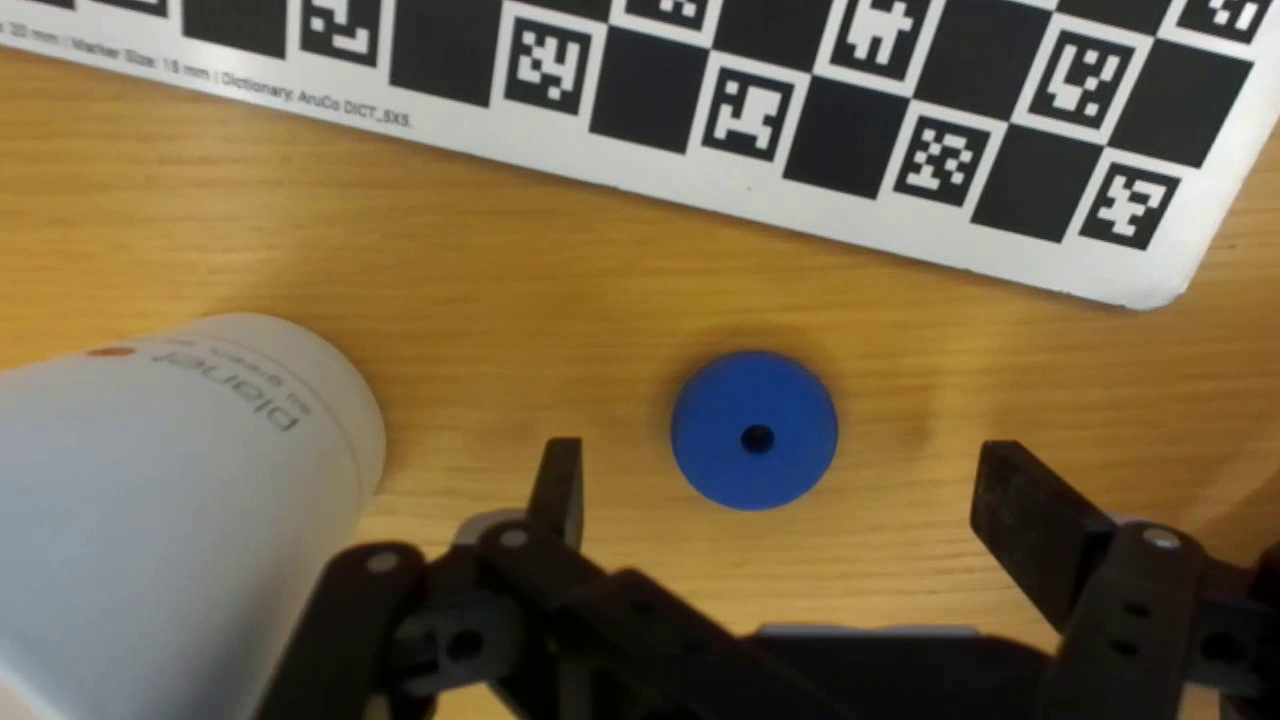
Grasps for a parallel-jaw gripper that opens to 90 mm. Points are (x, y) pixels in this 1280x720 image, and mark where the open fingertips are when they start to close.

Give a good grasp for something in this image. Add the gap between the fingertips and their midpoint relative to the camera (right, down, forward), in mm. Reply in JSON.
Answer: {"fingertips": [[628, 456], [877, 387]], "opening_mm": 61, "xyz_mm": [25, 14, 174]}

